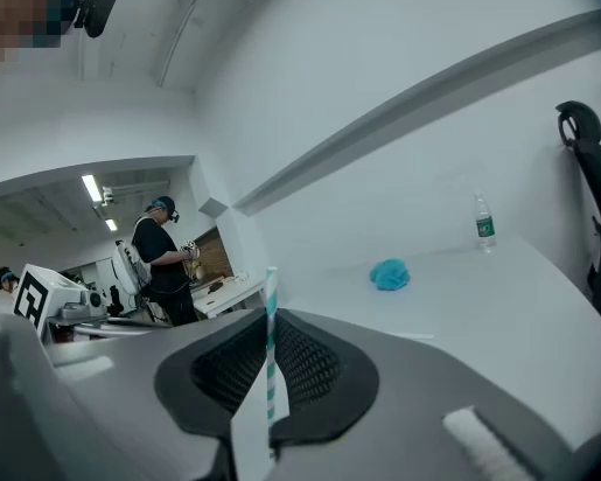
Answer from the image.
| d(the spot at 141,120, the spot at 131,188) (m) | 2.0 |
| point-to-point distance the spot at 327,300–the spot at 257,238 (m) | 1.1 |
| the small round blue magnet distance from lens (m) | not in this picture |
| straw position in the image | 271,341 |
